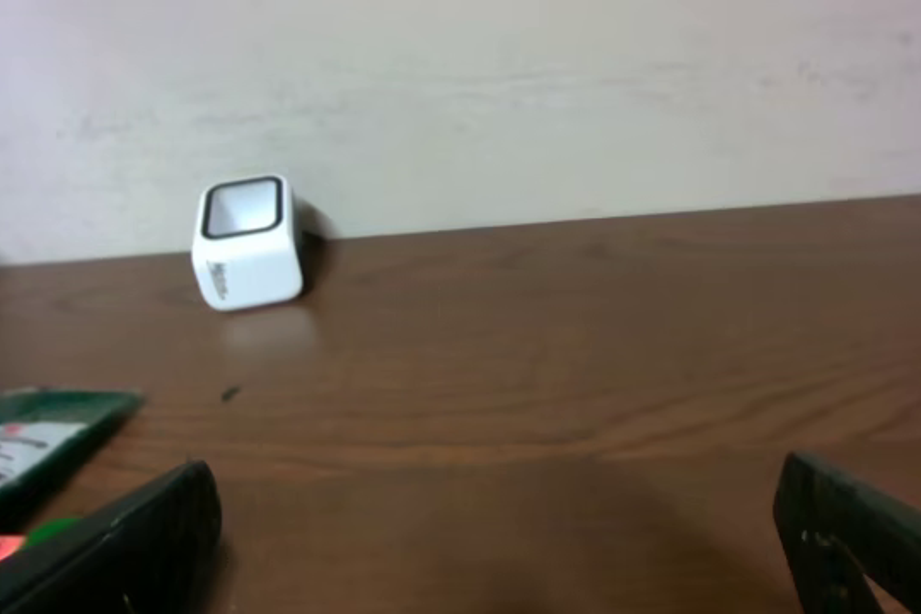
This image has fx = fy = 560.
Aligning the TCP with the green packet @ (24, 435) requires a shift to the left.
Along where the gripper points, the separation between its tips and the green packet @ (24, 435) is 0.20 metres.
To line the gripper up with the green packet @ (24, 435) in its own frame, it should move 0.29 metres to the left and 0.14 metres down.
